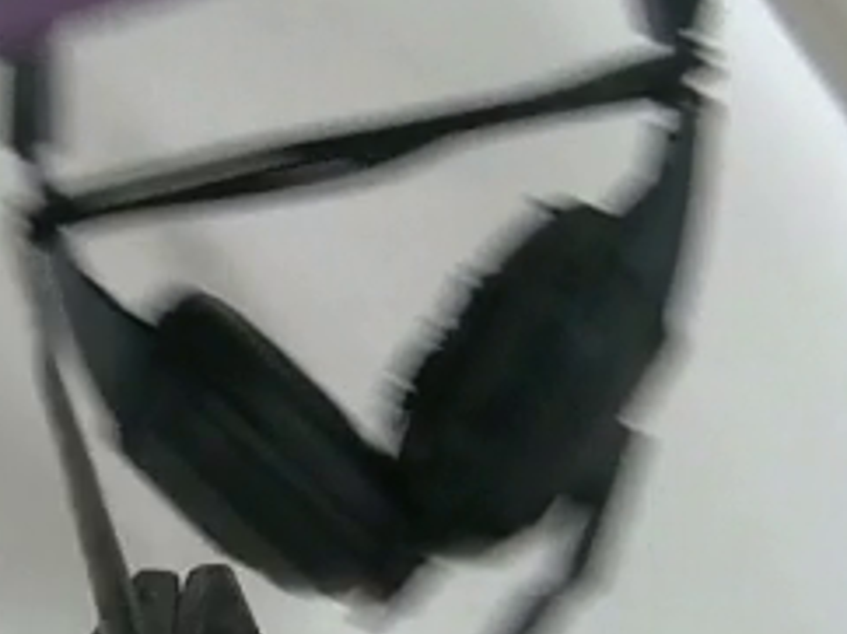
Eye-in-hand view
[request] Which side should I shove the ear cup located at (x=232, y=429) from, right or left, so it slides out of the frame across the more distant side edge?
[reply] Left.
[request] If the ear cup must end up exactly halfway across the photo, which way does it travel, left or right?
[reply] Right.
